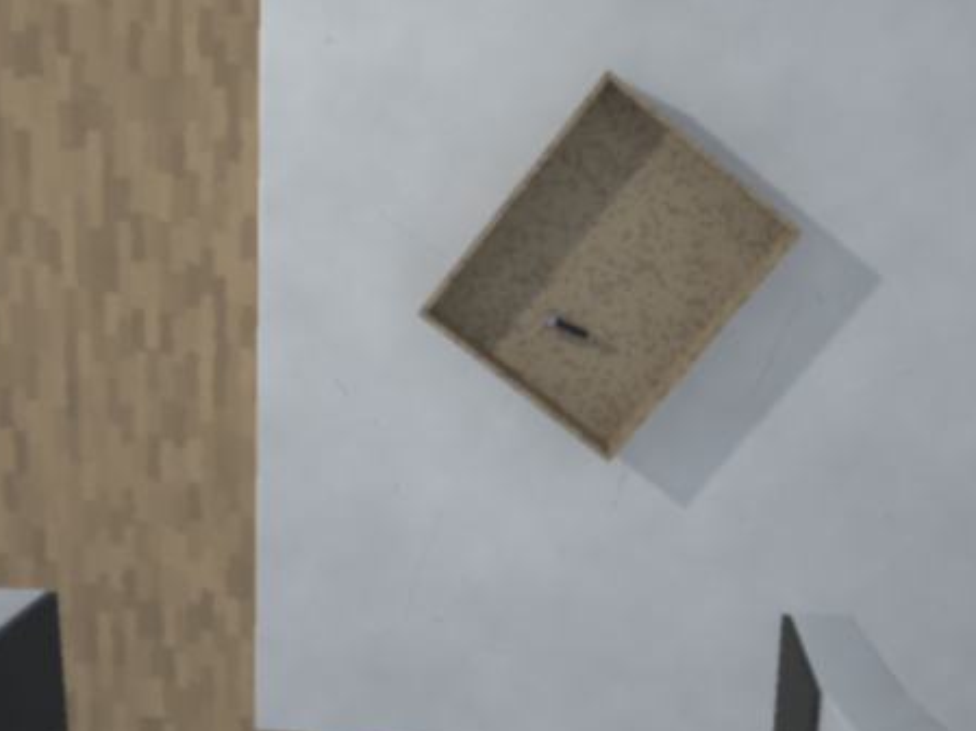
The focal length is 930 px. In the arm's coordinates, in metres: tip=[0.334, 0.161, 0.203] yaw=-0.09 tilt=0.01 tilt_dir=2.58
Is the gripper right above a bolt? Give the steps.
Bolt: at (564, 325)
Spot straight below the gripper: (554, 330)
Gap right in the image ~ 0.005 m
Gap up in the image ~ 0.003 m
Image right, in the arm's axes = (cos(yaw), sin(yaw)) = (cos(-0.09), sin(-0.09)) = (0.996, -0.090)
Image up, in the arm's axes = (-sin(yaw), cos(yaw)) = (0.090, 0.996)
Move = gap right * image right + gap up * image up = 0.005 * (0.996, -0.090) + 0.003 * (0.090, 0.996) = (0.005, 0.003) m
Target = tip + move = (0.334, 0.161) + (0.005, 0.003) = (0.339, 0.164) m
Length of the move = sqrt(0.005**2 + 0.003**2) = 0.006 m
Lined up (within 0.02 m)? 0.006 < 0.02, so yes
